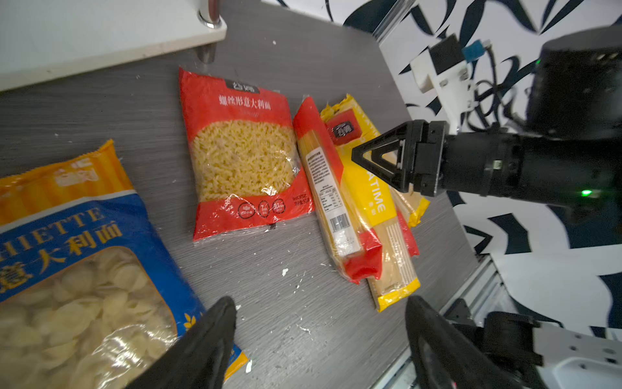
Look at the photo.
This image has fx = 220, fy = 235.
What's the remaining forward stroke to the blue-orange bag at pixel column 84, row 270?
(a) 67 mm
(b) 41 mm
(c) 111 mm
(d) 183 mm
(a) 67 mm
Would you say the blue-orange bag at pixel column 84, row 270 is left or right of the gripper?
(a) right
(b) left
(b) left
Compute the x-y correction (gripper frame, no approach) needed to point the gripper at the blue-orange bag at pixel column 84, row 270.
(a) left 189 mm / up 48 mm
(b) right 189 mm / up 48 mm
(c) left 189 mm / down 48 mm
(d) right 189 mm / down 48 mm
(c) left 189 mm / down 48 mm
